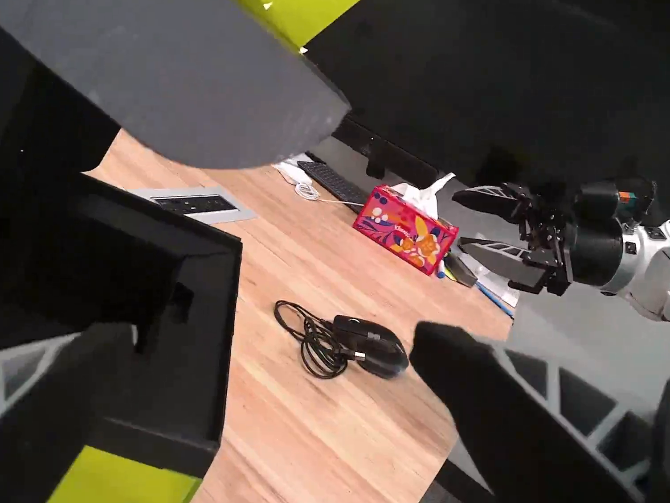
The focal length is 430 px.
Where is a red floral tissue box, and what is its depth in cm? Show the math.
Pixel: (390, 222)
Opposite edges: (365, 204), (446, 253)
Size in the image = √((446 - 365)² + (253 - 204)²) = 95 px
Physical size ≈ 22.6 cm
Distance from the camera = focal length · physical size / size in the image = 430 · 22.6 / 95 = 102.3 cm
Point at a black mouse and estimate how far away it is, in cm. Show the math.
Pixel: (366, 342)
Opposite edges: (334, 319), (404, 369)
Size in the image = √((404 - 334)² + (369 - 319)²) = 86 px
Physical size ≈ 11.6 cm
Distance from the camera = focal length · physical size / size in the image = 430 · 11.6 / 86 = 58.0 cm
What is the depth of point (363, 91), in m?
1.389
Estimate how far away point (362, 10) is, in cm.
136.5
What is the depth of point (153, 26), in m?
0.107
